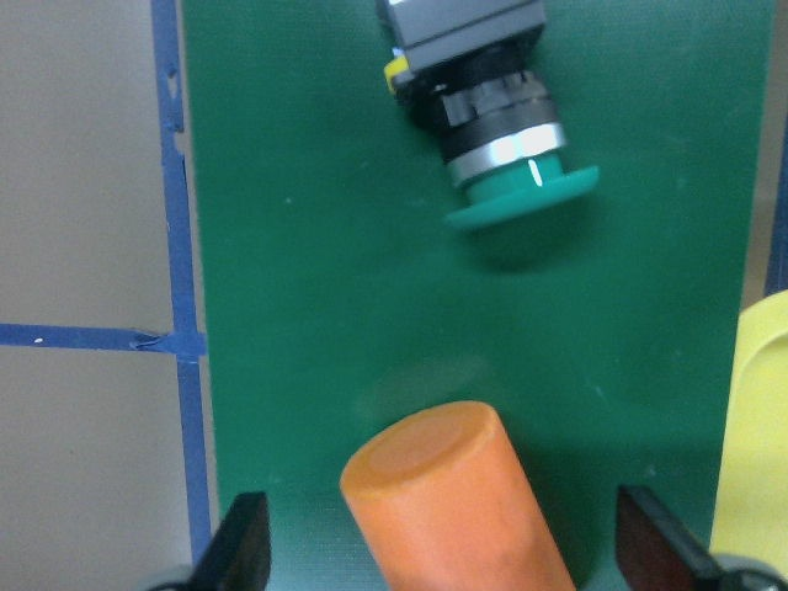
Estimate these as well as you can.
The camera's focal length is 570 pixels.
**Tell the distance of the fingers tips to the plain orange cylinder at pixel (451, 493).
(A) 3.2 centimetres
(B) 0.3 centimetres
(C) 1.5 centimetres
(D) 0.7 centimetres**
A

